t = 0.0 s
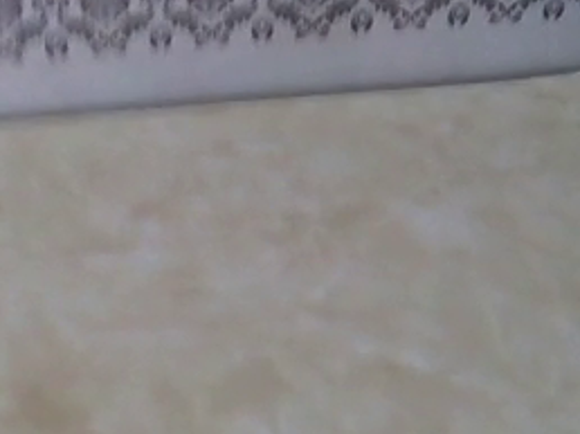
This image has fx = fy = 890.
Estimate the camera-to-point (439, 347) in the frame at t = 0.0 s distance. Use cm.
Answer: 38.6
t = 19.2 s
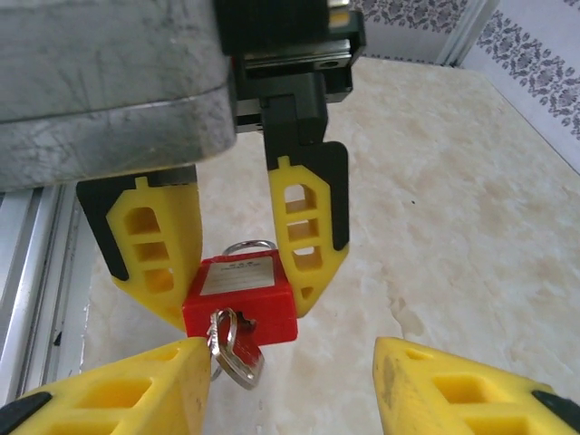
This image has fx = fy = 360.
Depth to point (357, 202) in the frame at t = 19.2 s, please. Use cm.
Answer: 42.4
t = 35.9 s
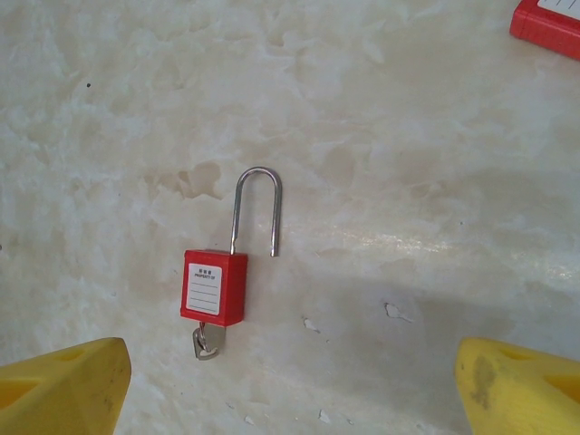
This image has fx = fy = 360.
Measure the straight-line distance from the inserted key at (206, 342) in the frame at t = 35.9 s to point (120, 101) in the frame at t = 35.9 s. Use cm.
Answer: 21.4
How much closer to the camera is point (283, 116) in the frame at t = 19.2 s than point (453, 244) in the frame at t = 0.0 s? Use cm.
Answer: 33.6
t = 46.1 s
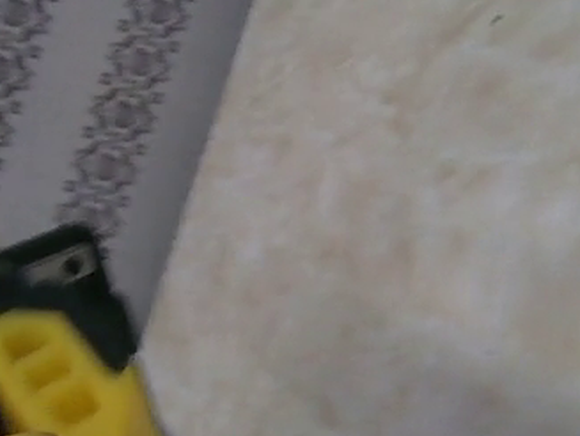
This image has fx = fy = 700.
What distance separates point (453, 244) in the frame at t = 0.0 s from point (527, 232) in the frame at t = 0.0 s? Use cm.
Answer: 3.9
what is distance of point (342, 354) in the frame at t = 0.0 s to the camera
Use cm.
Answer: 38.1
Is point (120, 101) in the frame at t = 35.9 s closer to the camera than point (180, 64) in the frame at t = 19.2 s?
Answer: no
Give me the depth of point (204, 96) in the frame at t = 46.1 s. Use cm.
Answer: 79.5
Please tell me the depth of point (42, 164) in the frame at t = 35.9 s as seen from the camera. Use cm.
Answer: 35.3
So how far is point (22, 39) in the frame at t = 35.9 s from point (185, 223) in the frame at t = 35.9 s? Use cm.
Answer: 30.8
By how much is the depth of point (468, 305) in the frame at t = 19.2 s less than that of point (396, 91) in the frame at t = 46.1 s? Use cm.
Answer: 9.8
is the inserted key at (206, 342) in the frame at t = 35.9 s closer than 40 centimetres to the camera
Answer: yes
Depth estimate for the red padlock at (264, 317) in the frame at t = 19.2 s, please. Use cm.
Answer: 12.3
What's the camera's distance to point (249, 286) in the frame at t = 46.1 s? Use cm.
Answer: 56.2
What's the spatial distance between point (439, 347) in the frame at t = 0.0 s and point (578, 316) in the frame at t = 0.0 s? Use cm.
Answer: 6.8
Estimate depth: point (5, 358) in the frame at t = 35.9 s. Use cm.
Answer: 36.8
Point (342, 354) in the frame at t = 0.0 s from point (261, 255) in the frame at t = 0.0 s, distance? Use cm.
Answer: 7.2
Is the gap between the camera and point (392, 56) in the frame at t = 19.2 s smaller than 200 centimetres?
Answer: yes
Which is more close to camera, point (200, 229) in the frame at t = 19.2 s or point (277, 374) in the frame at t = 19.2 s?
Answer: point (200, 229) in the frame at t = 19.2 s
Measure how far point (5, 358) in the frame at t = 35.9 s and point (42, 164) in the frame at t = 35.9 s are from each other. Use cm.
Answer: 20.6
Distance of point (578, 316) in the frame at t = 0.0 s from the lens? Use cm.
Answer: 40.4
